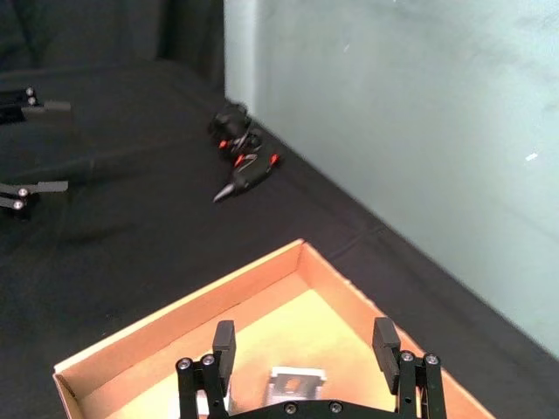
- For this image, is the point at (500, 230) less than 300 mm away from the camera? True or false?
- false
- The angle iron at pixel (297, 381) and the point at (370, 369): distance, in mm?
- 74 mm
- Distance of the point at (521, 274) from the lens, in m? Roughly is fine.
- 0.56 m
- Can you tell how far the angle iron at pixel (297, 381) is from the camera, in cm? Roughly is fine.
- 23 cm
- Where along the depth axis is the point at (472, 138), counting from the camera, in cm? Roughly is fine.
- 55 cm
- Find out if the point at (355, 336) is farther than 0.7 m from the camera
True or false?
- false
